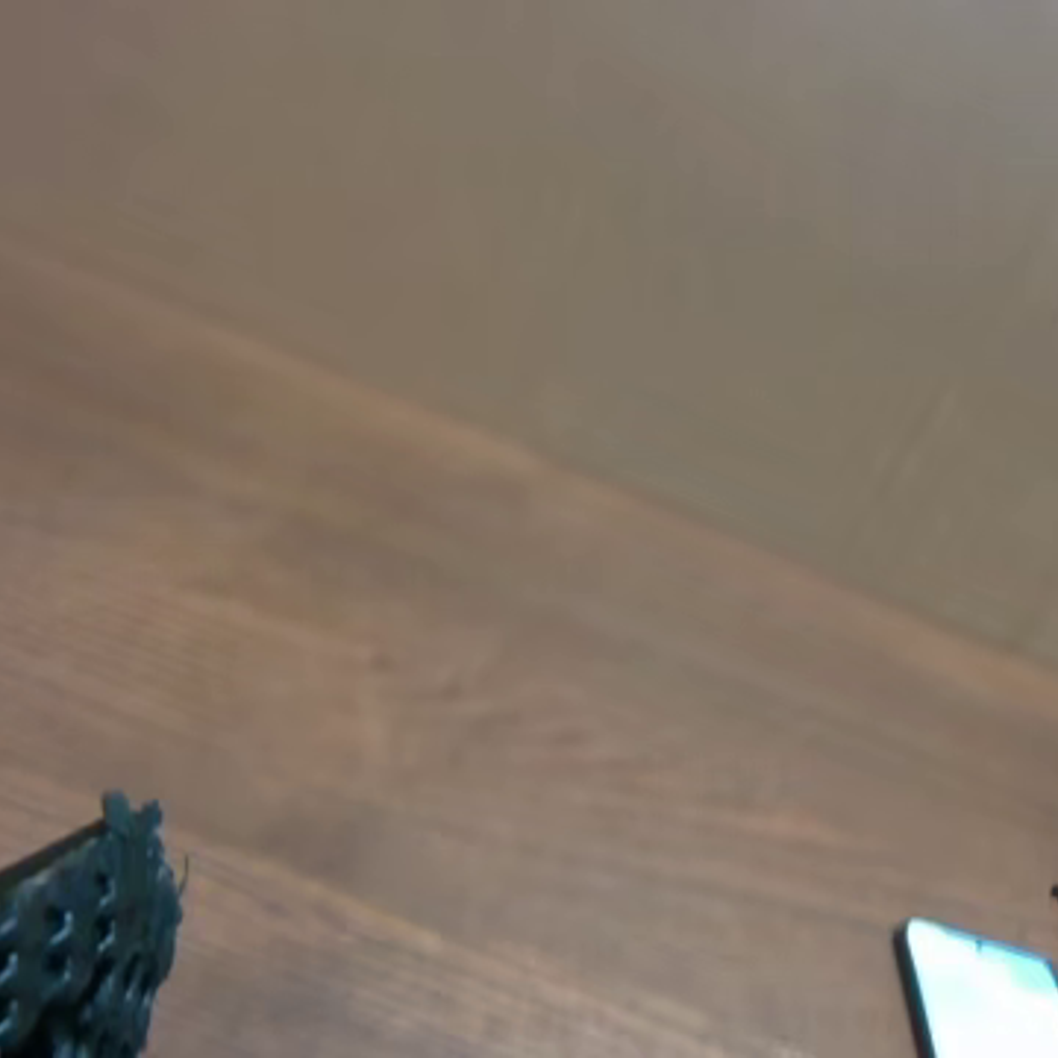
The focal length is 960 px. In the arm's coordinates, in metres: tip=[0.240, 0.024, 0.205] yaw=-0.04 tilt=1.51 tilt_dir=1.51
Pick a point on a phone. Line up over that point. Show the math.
Phone: at (991, 1012)
Where the gripper would land: below the image
Gap right in the image ≈ 0.245 m
Gap up in the image ≈ 0.170 m
Image right, in the arm's axes = (cos(yaw), sin(yaw)) = (cos(-0.04), sin(-0.04)) = (0.999, -0.040)
Image up, in the arm's axes = (-sin(yaw), cos(yaw)) = (0.040, 0.999)
Move = gap right · image right + gap up · image up = 0.245 · (0.999, -0.040) + 0.170 · (0.040, 0.999) = (0.252, 0.160) m
Goal = tip + move = (0.240, 0.024) + (0.252, 0.160) = (0.492, 0.184) m
Distance to move = √(0.252² + 0.160²) = 0.299 m
Already lined up (within 0.02 m)? 0.299 ≥ 0.02, so no
